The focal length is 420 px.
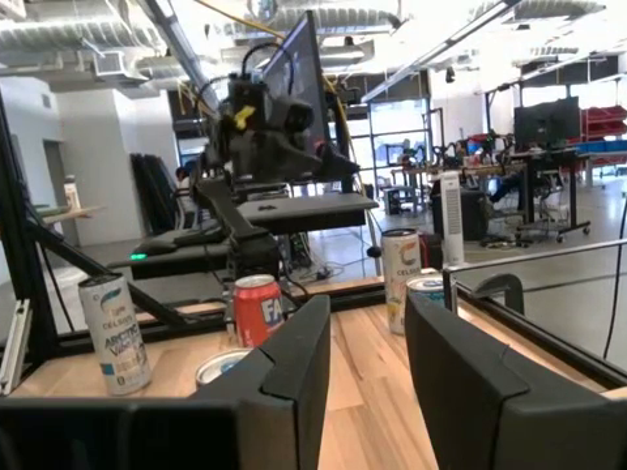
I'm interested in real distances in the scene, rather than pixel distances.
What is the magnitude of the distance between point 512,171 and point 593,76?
2.031 m

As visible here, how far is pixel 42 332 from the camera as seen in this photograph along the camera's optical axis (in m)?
0.715

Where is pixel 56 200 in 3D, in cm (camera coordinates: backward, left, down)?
(-521.7, 307.7, -41.6)

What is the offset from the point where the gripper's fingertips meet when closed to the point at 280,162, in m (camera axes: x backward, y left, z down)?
(-0.442, 0.058, -0.113)

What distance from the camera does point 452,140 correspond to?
5.453 m

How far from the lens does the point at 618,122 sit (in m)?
4.702

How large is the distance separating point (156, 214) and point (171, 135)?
40.66 inches

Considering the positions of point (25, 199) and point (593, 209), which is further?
point (593, 209)

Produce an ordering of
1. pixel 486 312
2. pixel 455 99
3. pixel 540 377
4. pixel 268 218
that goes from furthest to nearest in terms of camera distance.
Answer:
pixel 455 99
pixel 268 218
pixel 486 312
pixel 540 377

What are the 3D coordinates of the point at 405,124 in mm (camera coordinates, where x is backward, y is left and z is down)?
(-5409, -1188, -1417)

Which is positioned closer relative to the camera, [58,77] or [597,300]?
[597,300]

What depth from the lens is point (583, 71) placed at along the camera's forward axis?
17.089 ft

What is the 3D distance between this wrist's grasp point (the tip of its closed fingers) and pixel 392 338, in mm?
557

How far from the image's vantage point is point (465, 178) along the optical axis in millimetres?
4892

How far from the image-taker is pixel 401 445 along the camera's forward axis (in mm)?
398

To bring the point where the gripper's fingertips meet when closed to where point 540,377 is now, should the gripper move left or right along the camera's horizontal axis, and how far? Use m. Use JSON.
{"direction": "right", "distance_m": 0.019}

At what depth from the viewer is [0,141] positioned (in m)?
0.665

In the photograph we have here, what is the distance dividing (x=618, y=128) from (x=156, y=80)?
5552 mm

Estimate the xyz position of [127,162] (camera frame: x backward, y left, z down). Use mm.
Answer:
(-5461, 2342, -916)

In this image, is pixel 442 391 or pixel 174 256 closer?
pixel 442 391

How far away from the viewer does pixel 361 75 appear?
17.542ft

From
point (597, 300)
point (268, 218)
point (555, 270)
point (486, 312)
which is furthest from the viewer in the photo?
point (555, 270)

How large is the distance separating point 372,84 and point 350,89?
1.838 ft

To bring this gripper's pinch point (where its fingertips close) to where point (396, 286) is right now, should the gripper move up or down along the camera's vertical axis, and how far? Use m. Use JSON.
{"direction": "down", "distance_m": 0.056}

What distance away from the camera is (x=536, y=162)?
4.358 meters

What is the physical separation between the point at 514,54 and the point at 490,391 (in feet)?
20.289

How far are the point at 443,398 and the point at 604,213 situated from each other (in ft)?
18.480
